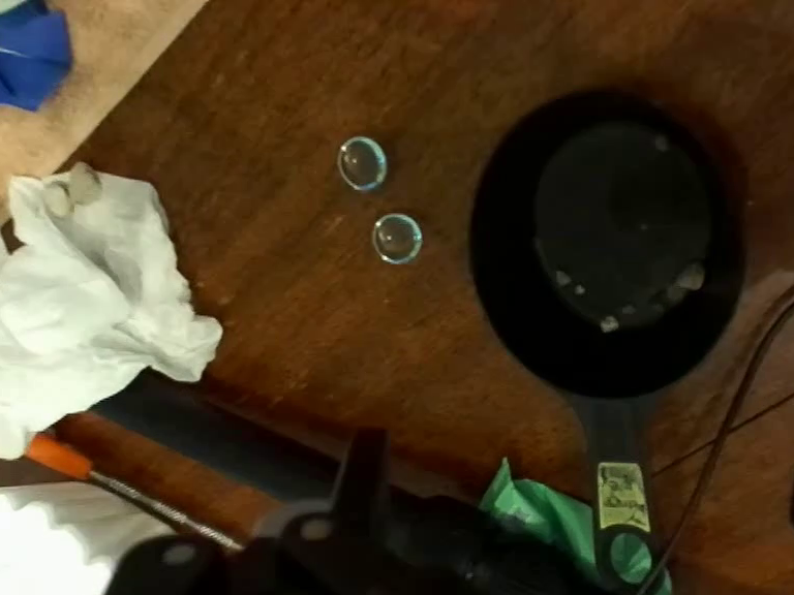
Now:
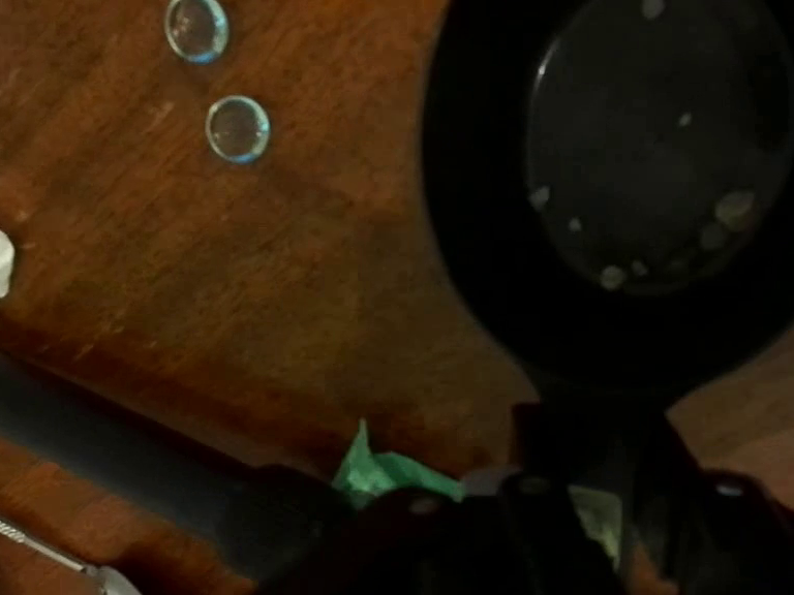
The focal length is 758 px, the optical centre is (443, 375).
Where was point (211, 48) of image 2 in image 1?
[375, 179]
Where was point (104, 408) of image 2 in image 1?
[304, 453]
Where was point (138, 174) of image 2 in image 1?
[316, 269]
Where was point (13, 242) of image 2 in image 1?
[221, 323]
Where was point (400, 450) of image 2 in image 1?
[533, 478]
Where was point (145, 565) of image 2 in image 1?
hidden
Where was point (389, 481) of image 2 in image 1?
[527, 505]
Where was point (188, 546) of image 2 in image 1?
hidden
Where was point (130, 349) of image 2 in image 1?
[312, 400]
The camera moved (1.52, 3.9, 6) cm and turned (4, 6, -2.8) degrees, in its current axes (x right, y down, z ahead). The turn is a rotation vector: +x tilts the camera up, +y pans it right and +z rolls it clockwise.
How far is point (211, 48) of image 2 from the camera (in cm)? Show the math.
Same point in image 1: (375, 179)
Lens distortion: small
Corrected for the turn = (375, 179) rotated by (-4, -6, 2.8) degrees = (304, 227)
Disparity in y = 227 - 48 = 179 px
Pixels from centre = 227 - 375 = -148 px
Depth = (focal length × move down - pixels from centre × move ahead) / disparity = (758 × 3.9 - (-148) × 6) / 179 = (2956.2 - (-888)) / 179 = 3844.2 / 179 = 21.5 cm
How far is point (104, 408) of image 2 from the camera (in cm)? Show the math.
Same point in image 1: (304, 453)
Lens distortion: small
Corrected for the turn = (304, 453) rotated by (-4, -6, 2.8) degrees = (213, 501)
Disparity in x = 213 - 104 = 109 px
Pixels from centre = 213 - 443 = -230 px
Depth = (focal length × move right - pixels from centre × move ahead) / disparity = (758 × 1.52 - (-230) × 6) / 109 = (1152.16 - (-1380)) / 109 = 2532.16 / 109 = 23.2 cm
